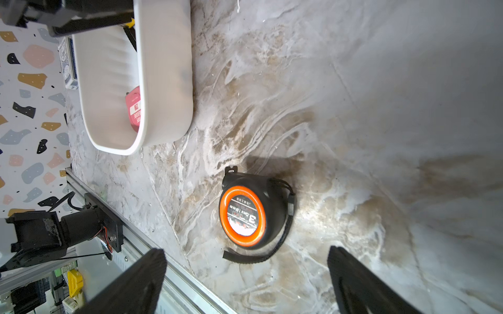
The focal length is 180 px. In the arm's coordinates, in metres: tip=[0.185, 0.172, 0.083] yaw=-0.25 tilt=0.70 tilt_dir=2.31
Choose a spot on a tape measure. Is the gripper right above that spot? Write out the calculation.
Tape measure: pixel (255, 207)
Where the gripper would land: (288, 218)
Error right in the image ~ -0.018 m
Error up in the image ~ 0.011 m
Image right, in the arm's axes = (cos(yaw), sin(yaw)) = (cos(-0.25), sin(-0.25)) = (0.969, -0.247)
Image up, in the arm's axes = (-sin(yaw), cos(yaw)) = (0.247, 0.969)
Move = error right * image right + error up * image up = -0.018 * (0.969, -0.247) + 0.011 * (0.247, 0.969) = (-0.015, 0.015) m
Goal = tip + move = (0.185, 0.172) + (-0.015, 0.015) = (0.170, 0.187) m
Length of the move = sqrt((-0.015)**2 + 0.015**2) = 0.021 m
Lined up (within 0.02 m)? 0.021 >= 0.02, so no
